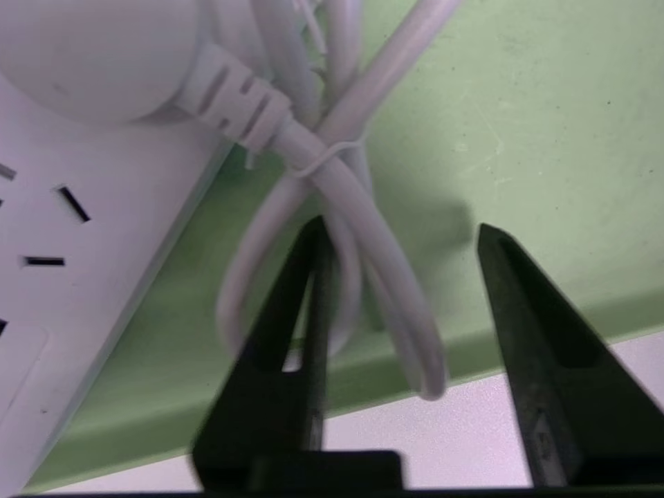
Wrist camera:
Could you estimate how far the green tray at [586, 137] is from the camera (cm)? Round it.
Somewhere near 12 cm.
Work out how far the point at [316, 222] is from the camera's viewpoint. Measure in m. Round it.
I'd estimate 0.12 m.
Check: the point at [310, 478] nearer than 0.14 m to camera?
yes
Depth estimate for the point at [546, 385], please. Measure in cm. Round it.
Approximately 8 cm.
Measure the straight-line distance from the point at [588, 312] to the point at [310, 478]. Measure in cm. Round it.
Roughly 12 cm.
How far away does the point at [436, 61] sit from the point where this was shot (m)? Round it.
Roughly 0.11 m from the viewpoint.
